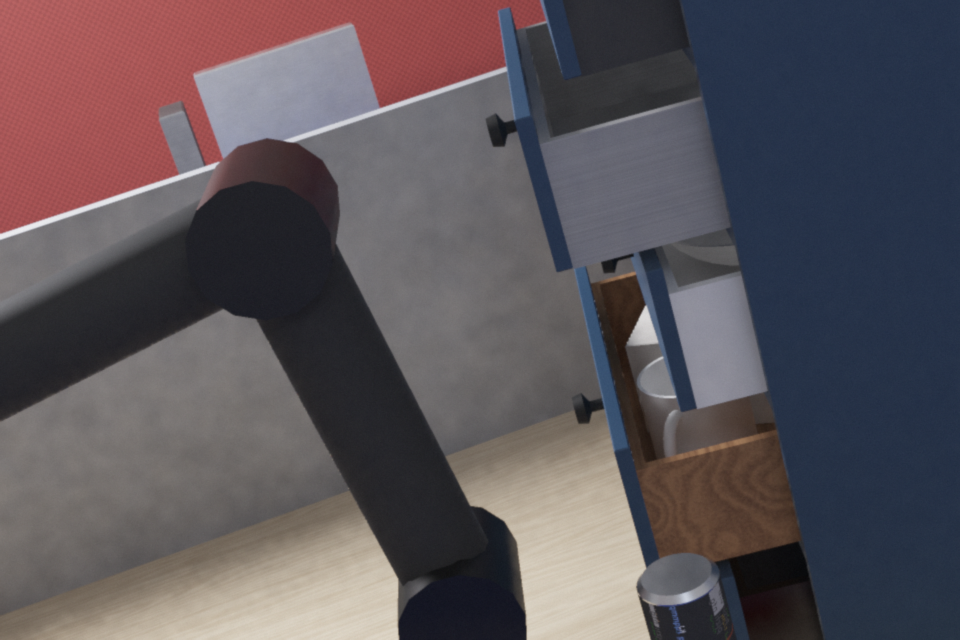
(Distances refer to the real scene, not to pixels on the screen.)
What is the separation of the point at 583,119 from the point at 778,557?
434 mm

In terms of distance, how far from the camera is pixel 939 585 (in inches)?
43.40

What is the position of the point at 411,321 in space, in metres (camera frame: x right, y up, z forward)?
(-0.077, -0.002, 1.653)

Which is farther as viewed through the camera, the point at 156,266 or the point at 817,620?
the point at 817,620

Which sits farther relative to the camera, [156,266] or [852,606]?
[852,606]

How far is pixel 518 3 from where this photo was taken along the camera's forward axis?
13.345 feet

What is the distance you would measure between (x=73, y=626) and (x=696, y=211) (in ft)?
3.04

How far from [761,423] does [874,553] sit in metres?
0.21

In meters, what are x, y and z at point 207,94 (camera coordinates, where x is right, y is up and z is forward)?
(-0.606, 0.502, 3.266)

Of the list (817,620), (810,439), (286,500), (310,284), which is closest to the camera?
(310,284)

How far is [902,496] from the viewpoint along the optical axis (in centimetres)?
107.2

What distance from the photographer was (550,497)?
1.56 metres

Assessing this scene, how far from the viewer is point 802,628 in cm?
114.2

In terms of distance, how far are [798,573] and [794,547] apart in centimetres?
4.1

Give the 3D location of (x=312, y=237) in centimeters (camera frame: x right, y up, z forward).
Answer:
(-10.5, 5.2, 91.6)

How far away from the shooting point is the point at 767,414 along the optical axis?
4.182ft

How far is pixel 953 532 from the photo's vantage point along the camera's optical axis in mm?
1085

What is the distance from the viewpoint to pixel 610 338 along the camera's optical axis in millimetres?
1309

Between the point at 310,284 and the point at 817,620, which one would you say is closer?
the point at 310,284

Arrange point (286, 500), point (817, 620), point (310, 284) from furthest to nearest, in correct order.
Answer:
point (286, 500) → point (817, 620) → point (310, 284)

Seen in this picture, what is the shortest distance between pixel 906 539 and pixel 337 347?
451 mm

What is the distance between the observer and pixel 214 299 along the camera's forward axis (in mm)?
929

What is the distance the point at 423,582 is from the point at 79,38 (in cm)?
309.9
